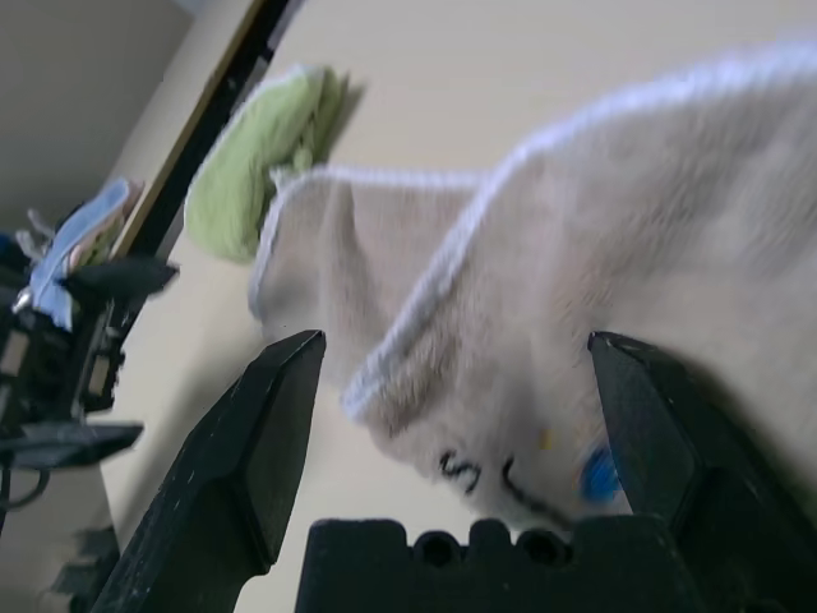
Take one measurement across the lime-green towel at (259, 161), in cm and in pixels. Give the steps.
Real size ≈ 17.3 cm
Opposite edges: (202, 248), (323, 66)
Size in the image = √((323 − 202)² + (248 − 66)²) = 219 px
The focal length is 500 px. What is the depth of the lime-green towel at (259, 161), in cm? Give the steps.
Distance = focal length × real size ÷ size in the image = 500 × 17.3 ÷ 219 = 39.5 cm
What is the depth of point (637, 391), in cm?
10.3
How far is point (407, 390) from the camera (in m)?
0.170
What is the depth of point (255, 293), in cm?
32.6
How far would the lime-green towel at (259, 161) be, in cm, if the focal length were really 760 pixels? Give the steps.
Distance = focal length × real size ÷ size in the image = 760 × 17.3 ÷ 219 = 60.0 cm
